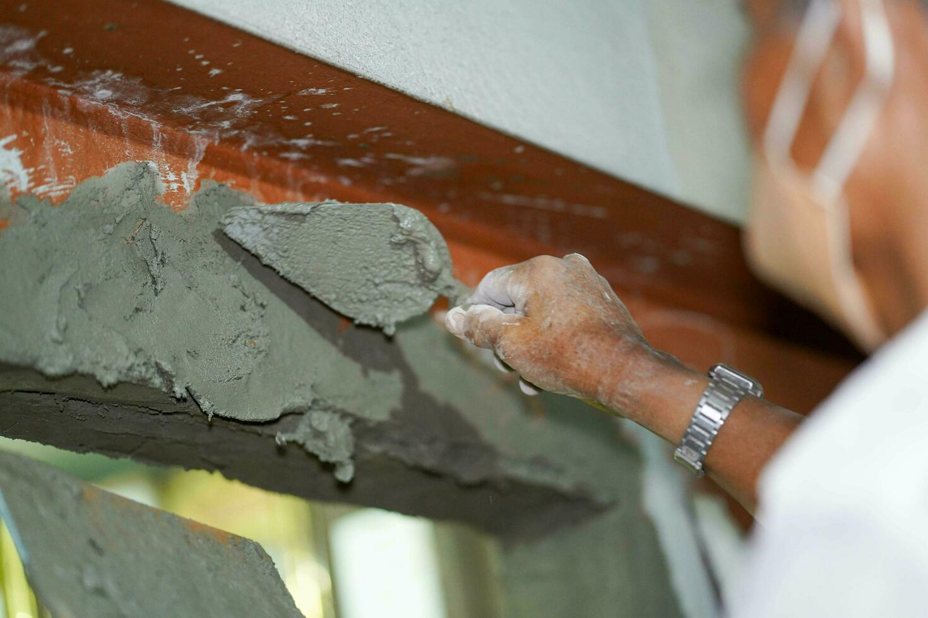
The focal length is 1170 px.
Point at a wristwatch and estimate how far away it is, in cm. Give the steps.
Pixel: (713, 414)
Edges: (683, 465), (738, 371)
Size in pixels = sqrt((738 - 683)**2 + (465 - 371)**2) = 109 px
Physical size ~ 6.5 cm
Depth = focal length * physical size / size in pixels = 1170 * 6.5 / 109 = 69.8 cm
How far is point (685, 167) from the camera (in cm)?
94.8
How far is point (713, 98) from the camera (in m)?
0.988
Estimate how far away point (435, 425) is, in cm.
91.8
